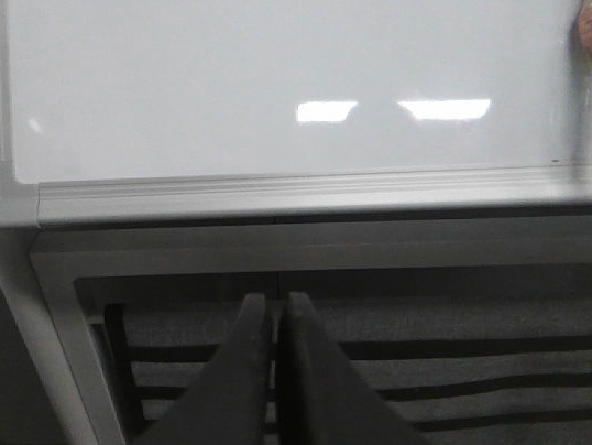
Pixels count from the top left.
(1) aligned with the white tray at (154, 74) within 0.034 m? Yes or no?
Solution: No.
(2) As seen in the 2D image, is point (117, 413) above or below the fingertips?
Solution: Below.
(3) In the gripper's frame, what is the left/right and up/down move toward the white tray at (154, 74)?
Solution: Left: 5.4 cm; up: 2.8 cm.
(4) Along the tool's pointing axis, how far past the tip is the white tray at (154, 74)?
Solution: 15.8 cm.
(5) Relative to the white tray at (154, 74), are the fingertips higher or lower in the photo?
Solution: Lower.
